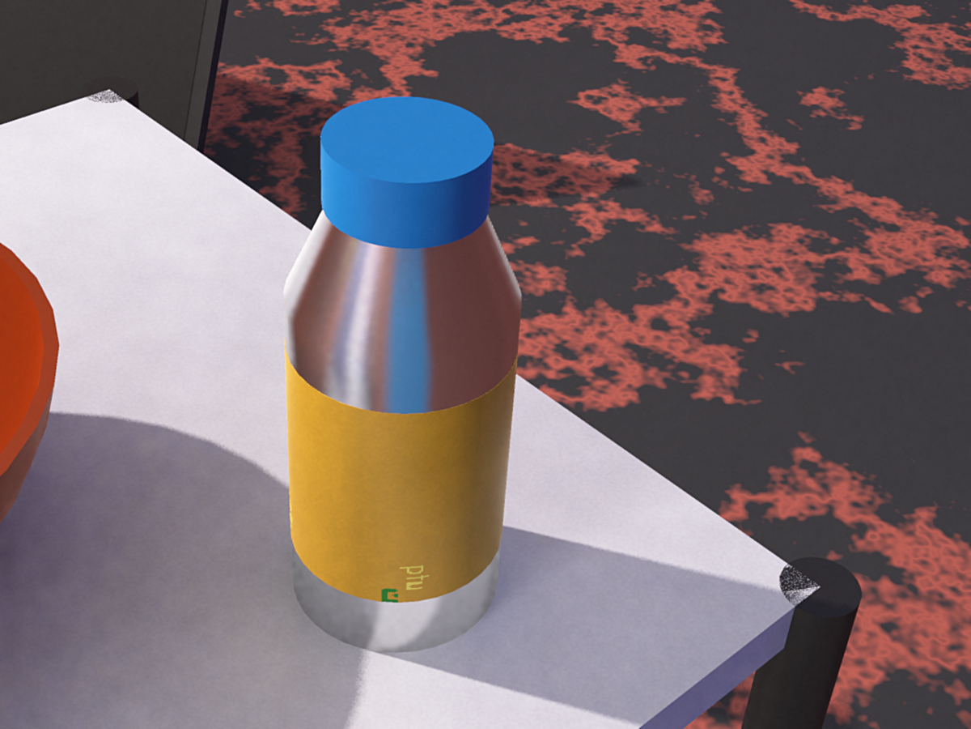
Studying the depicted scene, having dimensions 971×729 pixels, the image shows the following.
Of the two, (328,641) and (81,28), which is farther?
(81,28)

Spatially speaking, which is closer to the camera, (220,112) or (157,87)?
(157,87)

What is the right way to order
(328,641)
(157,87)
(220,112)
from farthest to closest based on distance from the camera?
(220,112) → (157,87) → (328,641)

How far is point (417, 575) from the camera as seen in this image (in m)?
0.29

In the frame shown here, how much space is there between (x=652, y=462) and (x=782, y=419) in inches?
3.08

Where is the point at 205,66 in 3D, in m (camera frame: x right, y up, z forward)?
(-0.154, 0.163, 0.821)

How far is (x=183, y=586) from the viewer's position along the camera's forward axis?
0.32 m

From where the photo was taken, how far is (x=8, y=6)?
853 millimetres

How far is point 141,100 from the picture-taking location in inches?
32.94

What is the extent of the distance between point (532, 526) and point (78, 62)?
596mm

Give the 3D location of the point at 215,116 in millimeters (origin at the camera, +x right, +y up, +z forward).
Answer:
(-174, 160, 967)

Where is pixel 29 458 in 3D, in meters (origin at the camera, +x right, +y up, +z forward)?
(-0.086, -0.018, 0.284)

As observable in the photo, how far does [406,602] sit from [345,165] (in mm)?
94

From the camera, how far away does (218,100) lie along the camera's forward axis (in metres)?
0.98

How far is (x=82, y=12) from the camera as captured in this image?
0.84 m

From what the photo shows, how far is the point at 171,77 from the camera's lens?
828mm

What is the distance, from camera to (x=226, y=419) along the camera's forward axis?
363mm

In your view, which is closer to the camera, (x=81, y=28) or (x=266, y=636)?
(x=266, y=636)

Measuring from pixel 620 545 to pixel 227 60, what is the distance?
76.5cm

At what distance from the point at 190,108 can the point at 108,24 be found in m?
0.07

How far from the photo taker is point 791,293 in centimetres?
84.5

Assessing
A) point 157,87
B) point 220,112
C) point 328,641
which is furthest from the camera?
point 220,112

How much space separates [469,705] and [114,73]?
62.2cm
